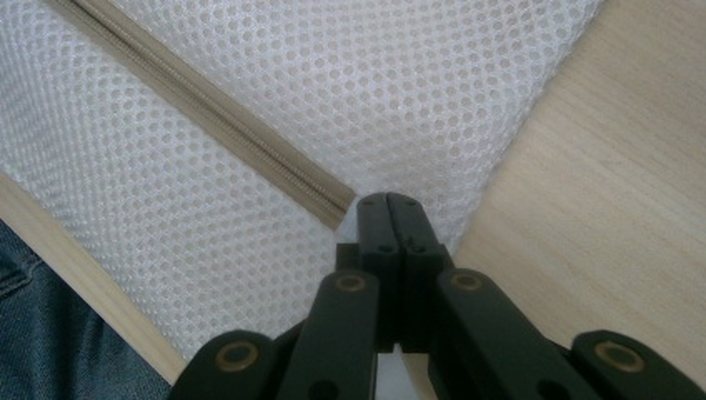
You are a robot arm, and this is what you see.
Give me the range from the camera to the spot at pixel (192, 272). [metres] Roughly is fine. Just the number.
0.11
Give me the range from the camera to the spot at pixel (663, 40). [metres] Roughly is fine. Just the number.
0.09
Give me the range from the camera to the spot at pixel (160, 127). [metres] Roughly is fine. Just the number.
0.11
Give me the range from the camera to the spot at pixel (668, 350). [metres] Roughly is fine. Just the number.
0.10
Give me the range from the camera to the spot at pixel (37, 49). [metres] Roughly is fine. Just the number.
0.12
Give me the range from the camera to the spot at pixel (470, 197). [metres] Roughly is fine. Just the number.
0.10
